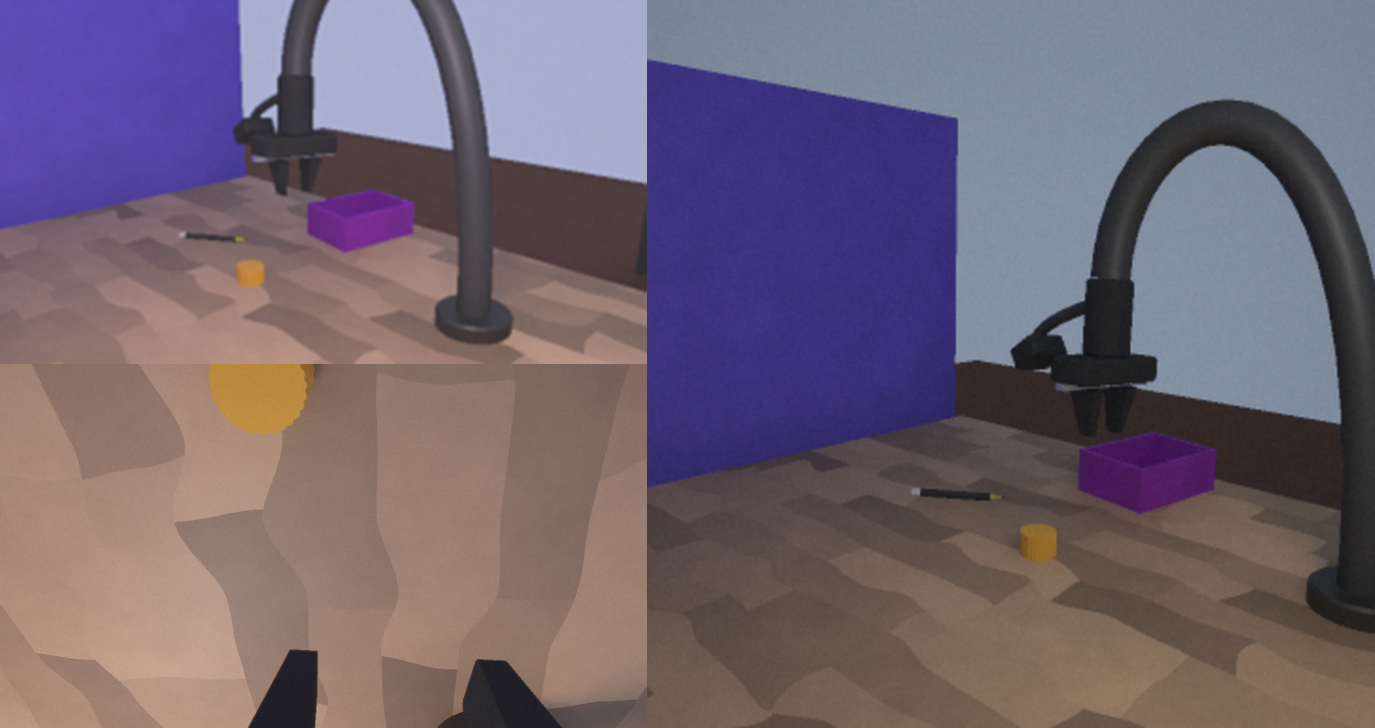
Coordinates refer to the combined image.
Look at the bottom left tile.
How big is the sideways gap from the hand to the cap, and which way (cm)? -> 4.5 cm to the left
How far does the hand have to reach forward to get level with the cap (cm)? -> 10.4 cm
